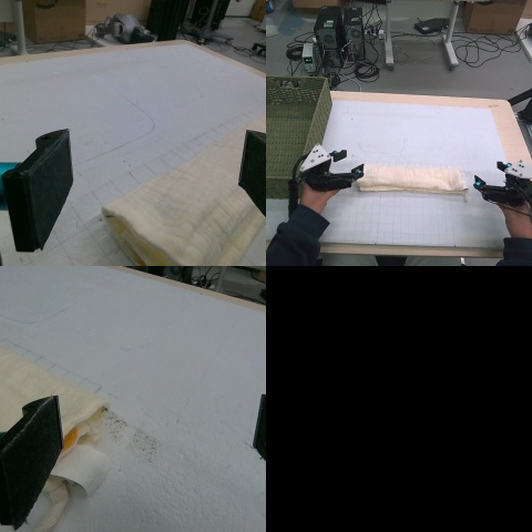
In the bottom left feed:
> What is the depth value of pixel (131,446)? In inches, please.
7.2 in
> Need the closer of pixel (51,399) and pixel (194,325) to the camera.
pixel (51,399)
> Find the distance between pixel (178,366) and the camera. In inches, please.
10.0 in
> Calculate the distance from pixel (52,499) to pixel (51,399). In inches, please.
3.4 in
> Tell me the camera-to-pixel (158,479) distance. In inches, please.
6.6 in
